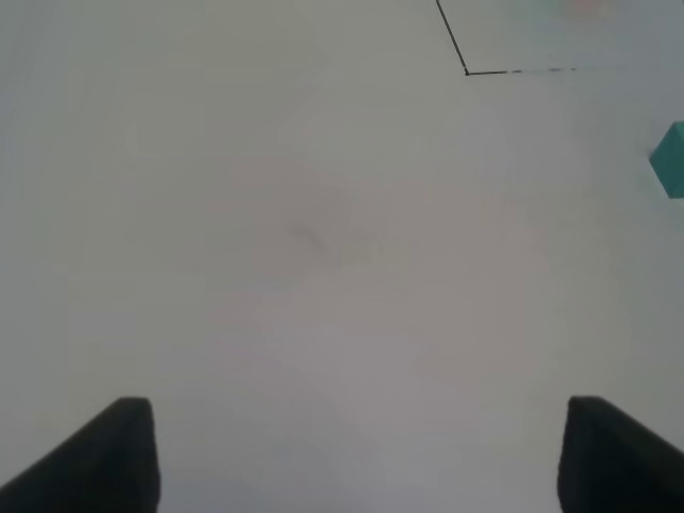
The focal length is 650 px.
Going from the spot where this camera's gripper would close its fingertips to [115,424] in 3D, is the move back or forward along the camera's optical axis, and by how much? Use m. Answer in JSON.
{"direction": "back", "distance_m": 0.019}

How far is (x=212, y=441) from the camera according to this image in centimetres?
34.0

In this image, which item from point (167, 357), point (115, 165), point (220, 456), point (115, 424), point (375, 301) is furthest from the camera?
point (115, 165)

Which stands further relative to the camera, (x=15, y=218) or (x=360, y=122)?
(x=360, y=122)

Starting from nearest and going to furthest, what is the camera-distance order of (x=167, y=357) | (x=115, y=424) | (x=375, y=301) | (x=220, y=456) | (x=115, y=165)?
(x=115, y=424) → (x=220, y=456) → (x=167, y=357) → (x=375, y=301) → (x=115, y=165)

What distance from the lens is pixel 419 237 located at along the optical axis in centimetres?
42.7

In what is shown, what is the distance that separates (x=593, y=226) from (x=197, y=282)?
0.875ft

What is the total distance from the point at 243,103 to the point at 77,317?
201mm

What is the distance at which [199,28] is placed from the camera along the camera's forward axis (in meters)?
0.53

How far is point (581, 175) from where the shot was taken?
0.47m

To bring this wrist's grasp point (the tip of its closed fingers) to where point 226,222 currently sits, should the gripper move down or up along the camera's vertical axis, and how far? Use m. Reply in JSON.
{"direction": "up", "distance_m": 0.055}

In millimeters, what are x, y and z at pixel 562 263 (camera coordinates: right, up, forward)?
(140, -2, 425)

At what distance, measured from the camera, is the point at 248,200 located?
0.43 metres

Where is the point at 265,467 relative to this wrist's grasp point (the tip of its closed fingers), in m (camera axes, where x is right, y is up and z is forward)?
(-0.046, -0.076, 0.211)

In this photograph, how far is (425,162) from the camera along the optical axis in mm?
465

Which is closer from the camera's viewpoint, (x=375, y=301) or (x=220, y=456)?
(x=220, y=456)

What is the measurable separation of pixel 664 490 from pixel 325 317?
30.3cm

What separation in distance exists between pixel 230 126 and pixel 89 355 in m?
0.19

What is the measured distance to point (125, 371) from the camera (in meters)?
0.36

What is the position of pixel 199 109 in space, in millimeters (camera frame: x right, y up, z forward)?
(-108, 110, 475)

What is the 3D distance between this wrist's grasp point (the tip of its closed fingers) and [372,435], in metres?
0.23

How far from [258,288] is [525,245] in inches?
7.02

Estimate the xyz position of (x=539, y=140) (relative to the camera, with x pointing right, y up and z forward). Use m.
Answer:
(0.143, 0.090, 0.488)

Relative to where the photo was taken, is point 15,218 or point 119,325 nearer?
point 119,325

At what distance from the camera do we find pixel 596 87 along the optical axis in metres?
0.53

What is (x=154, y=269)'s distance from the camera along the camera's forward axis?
0.40 metres

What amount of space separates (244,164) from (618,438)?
0.38 m
